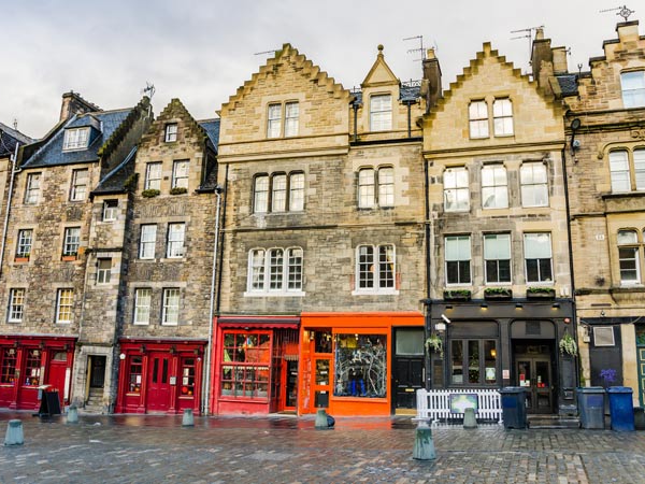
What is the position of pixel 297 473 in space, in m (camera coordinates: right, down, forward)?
(-0.51, 4.62, 11.65)

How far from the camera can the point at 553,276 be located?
2209cm

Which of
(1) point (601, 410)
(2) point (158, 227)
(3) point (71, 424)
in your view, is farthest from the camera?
(2) point (158, 227)

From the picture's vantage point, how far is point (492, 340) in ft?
73.0

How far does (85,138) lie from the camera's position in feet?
102

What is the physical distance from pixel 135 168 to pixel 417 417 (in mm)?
18024

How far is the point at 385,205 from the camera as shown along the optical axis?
24551mm

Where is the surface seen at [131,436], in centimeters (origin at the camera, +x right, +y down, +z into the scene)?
(-587, 597, 1784)

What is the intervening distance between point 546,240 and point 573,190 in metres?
2.14

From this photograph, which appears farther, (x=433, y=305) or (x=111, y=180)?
(x=111, y=180)

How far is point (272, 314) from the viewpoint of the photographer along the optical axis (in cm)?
2473

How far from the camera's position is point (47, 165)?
99.2 feet

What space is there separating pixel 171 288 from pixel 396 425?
12.5m

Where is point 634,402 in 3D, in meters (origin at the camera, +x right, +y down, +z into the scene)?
(10.84, 5.58, 20.64)

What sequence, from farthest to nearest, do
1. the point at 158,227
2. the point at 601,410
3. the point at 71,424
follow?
the point at 158,227 > the point at 71,424 > the point at 601,410

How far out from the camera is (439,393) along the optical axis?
19270 mm

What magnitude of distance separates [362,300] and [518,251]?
20.7ft

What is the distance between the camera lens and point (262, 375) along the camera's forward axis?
24.4 meters

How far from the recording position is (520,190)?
76.0 ft

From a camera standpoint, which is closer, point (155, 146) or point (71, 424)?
point (71, 424)

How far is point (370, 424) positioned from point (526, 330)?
6.94m

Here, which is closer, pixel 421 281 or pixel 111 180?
pixel 421 281

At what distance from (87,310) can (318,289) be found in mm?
11131
